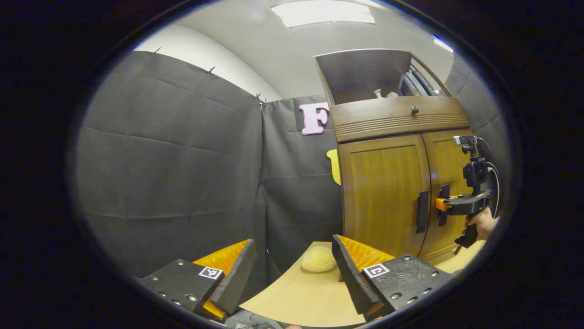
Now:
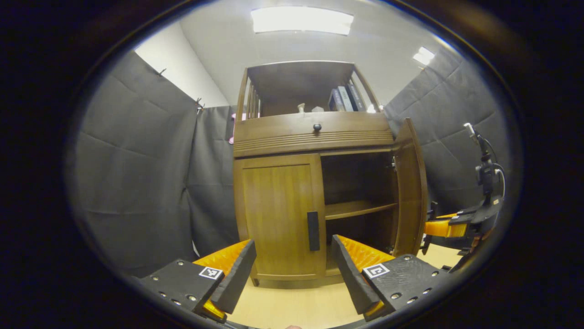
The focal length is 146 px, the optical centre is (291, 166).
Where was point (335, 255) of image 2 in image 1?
moved
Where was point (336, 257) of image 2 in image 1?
on the gripper
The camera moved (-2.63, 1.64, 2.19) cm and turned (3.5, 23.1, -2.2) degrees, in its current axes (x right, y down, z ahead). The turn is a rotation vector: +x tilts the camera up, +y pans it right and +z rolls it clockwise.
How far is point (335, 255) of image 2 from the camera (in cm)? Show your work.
Same point in image 1: it moved, so can't triangulate
Estimated depth: about 11.0 cm
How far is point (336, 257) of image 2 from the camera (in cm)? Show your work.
Same point in image 1: it moves with the camera, so can't triangulate
Estimated depth: about 10.4 cm
